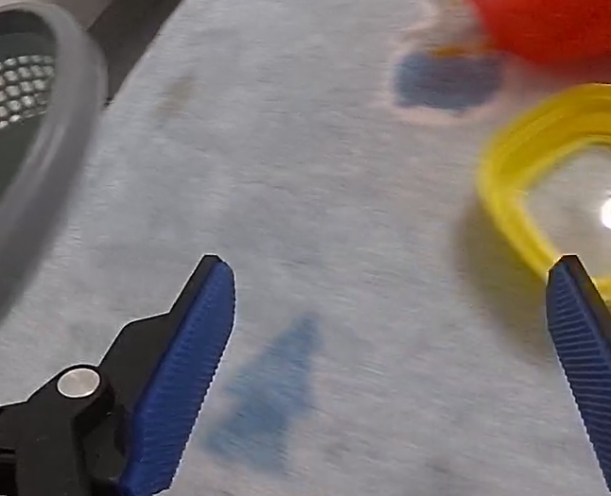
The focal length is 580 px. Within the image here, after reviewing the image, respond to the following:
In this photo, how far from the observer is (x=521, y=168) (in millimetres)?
185

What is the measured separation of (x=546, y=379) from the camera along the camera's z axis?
156mm

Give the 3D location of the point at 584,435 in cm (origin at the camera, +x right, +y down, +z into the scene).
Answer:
(7.5, 5.6, 14.5)

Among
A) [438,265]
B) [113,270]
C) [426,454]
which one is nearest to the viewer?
[426,454]

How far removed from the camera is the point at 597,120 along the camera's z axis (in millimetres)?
182

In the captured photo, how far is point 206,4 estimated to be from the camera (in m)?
0.289

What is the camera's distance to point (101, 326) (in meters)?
0.208

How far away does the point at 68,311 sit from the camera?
8.51 inches

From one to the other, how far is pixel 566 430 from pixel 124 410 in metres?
0.122

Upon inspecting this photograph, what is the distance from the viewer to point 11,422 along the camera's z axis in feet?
0.268

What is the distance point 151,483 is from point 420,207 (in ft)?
0.465

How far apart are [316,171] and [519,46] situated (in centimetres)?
9.3

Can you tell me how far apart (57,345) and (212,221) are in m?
0.079

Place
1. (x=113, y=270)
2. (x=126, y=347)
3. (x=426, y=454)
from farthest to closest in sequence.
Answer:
(x=113, y=270) → (x=426, y=454) → (x=126, y=347)

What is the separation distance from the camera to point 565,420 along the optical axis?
14.9 cm

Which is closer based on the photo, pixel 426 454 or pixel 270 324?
pixel 426 454

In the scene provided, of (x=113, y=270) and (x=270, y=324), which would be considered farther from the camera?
(x=113, y=270)

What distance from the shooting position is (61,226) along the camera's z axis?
0.239 metres

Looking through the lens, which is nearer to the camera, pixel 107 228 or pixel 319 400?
pixel 319 400

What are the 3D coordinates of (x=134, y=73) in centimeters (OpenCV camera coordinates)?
(-8.9, -8.5, 27.7)

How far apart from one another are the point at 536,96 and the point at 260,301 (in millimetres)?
127

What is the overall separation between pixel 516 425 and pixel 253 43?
0.201 meters

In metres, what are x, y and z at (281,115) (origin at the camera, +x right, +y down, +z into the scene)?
(-0.010, -0.054, 0.235)
